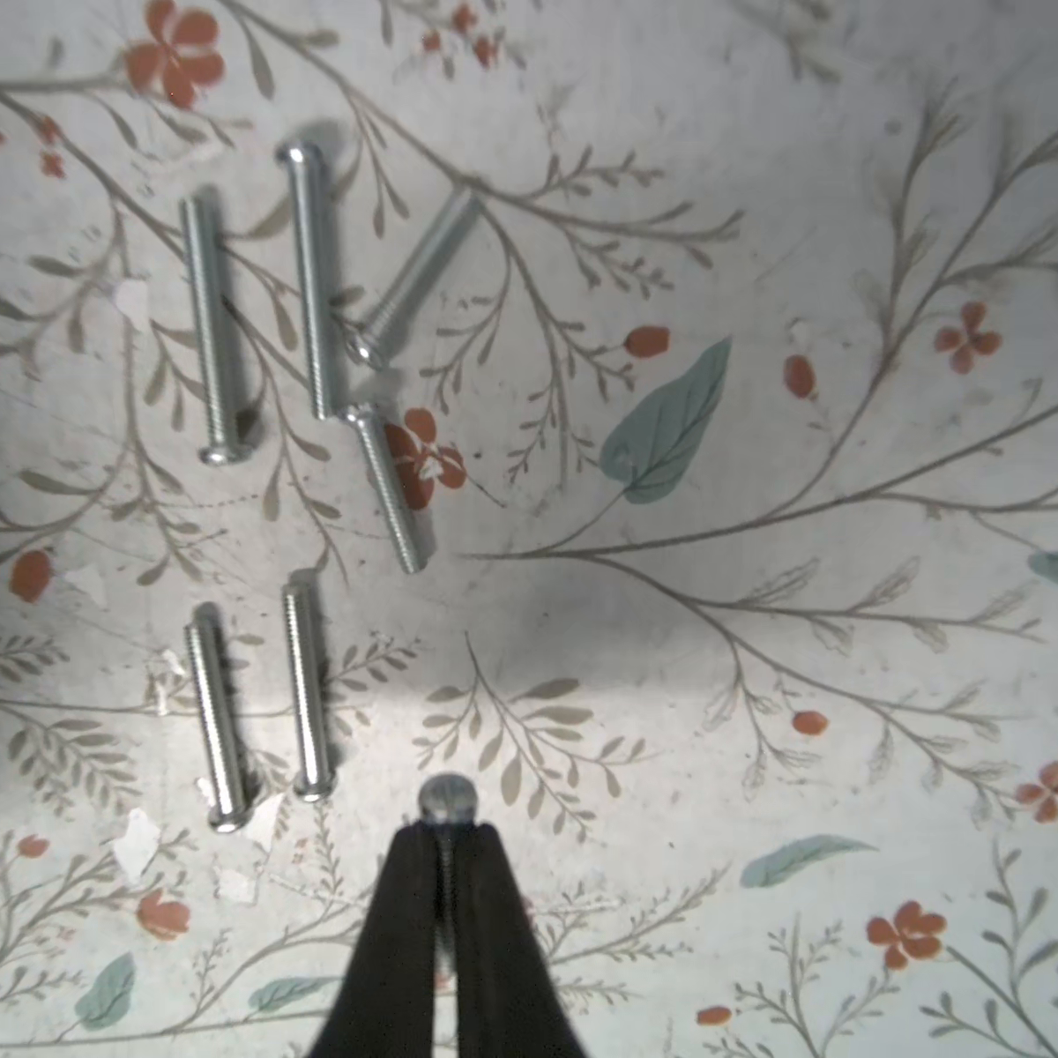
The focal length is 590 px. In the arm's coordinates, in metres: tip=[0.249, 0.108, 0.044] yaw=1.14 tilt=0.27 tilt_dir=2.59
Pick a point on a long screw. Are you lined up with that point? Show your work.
Long screw: pixel (223, 450)
Where the gripper would land: (455, 730)
Gap right in the image ≈ -0.044 m
Gap up in the image ≈ 0.059 m
Image right, in the arm's axes = (cos(yaw), sin(yaw)) = (cos(1.14), sin(1.14)) = (0.418, 0.909)
Image up, in the arm's axes = (-sin(yaw), cos(yaw)) = (-0.909, 0.418)
Move = gap right × image right + gap up × image up = -0.044 × (0.418, 0.909) + 0.059 × (-0.909, 0.418) = (-0.072, -0.015) m
Goal = tip + move = (0.249, 0.108) + (-0.072, -0.015) = (0.177, 0.093) m
Length of the move = √((-0.072)² + (-0.015)²) = 0.074 m
Lined up (within 0.02 m)? 0.074 ≥ 0.02, so no
